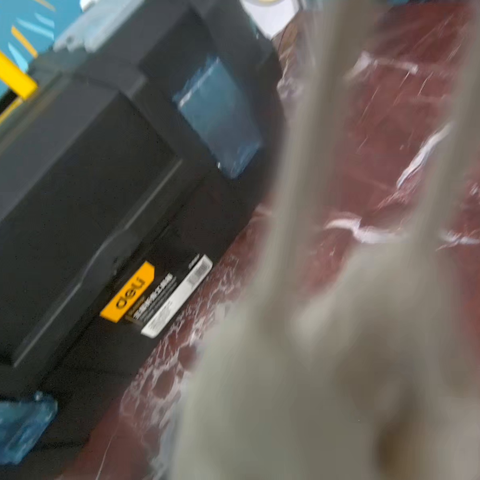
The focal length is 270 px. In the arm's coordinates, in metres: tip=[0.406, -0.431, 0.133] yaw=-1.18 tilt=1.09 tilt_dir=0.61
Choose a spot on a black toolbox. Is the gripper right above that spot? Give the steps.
Black toolbox: pixel (97, 187)
Going straight down, the gripper lands at: (326, 408)
Offset right in the picture ≈ -0.103 m
Offset up in the picture ≈ 0.112 m
Picture right, in the arm's axes = (cos(yaw), sin(yaw)) = (cos(-1.18), sin(-1.18)) = (0.381, -0.925)
Picture up, in the arm's axes = (-sin(yaw), cos(yaw)) = (0.925, 0.381)
Move = offset right * picture right + offset up * picture up = -0.103 * (0.381, -0.925) + 0.112 * (0.925, 0.381) = (0.064, 0.138) m
Goal = tip + move = (0.406, -0.431) + (0.064, 0.138) = (0.470, -0.293) m
Length of the move = sqrt(0.064^2 + 0.138^2) = 0.152 m
Lined up (within 0.02 m)? 0.152 >= 0.02, so no
